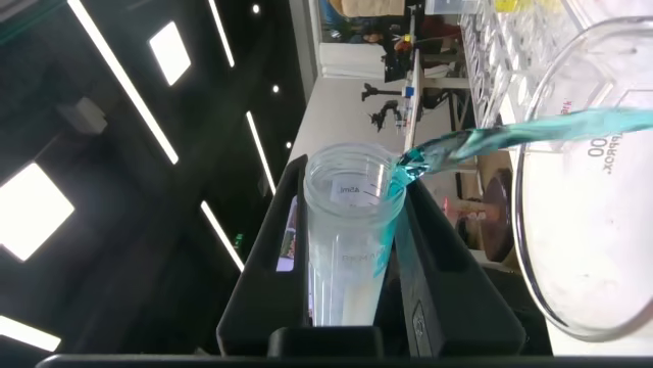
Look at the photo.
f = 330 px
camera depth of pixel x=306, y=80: 635cm
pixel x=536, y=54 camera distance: 33cm
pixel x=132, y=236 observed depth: 385cm
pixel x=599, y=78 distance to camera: 24cm
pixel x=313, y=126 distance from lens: 450cm
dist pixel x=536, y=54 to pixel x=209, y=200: 499cm
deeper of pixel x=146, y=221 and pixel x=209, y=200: pixel x=209, y=200
